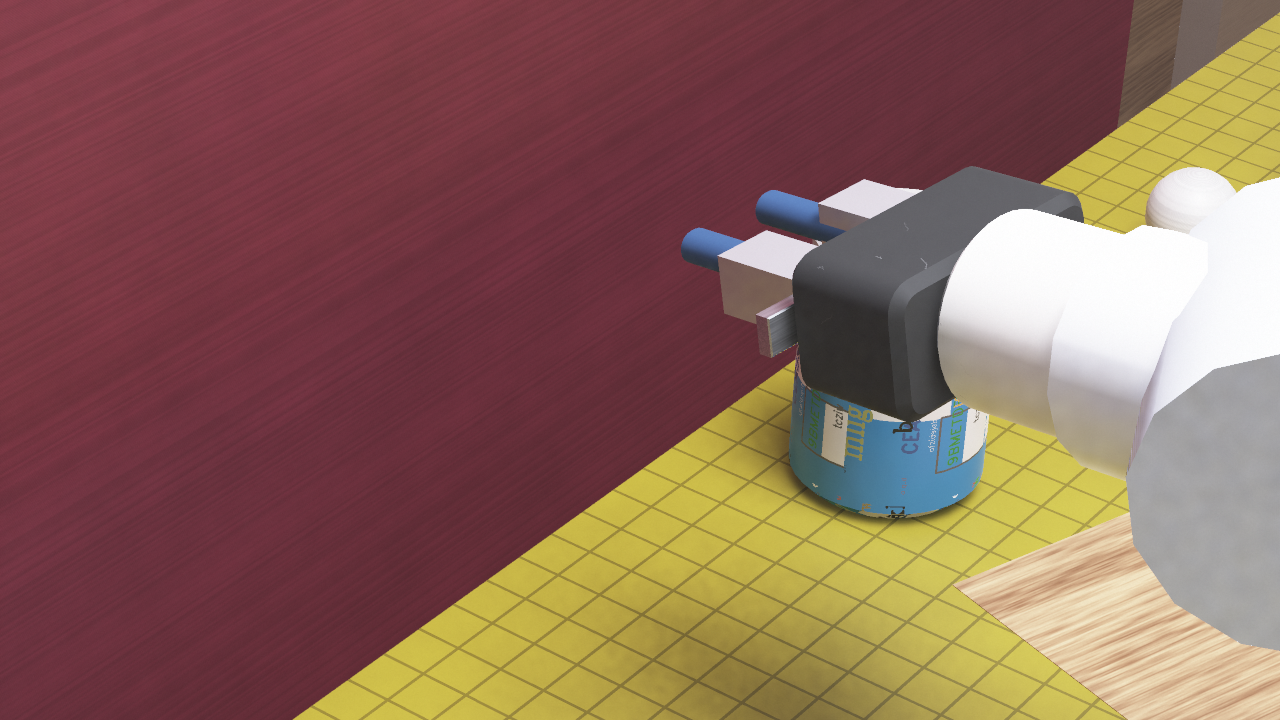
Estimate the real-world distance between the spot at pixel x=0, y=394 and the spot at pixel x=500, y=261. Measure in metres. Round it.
0.3 m.
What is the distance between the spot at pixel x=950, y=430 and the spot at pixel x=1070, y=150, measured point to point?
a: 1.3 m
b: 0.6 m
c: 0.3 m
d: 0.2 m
b
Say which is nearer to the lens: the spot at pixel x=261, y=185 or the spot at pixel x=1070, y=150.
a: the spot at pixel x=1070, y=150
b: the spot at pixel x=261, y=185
b
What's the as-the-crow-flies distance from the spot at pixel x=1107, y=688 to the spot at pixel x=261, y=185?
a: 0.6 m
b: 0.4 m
b
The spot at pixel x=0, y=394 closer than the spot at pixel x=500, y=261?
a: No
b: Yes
b
